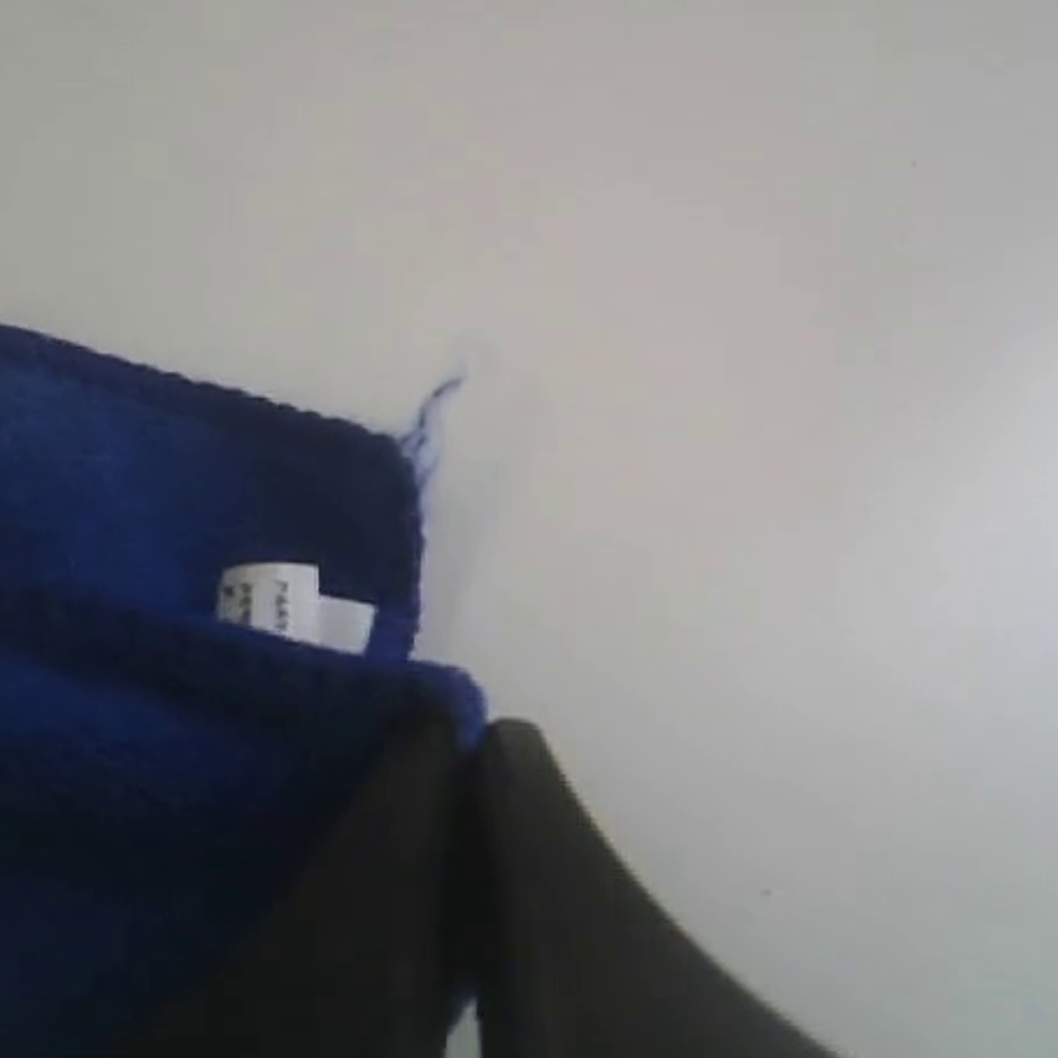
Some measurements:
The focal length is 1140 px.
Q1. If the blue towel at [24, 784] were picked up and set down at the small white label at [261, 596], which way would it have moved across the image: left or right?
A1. Right.

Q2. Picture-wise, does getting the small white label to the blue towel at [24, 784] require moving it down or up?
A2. Down.

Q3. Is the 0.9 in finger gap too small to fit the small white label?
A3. No.

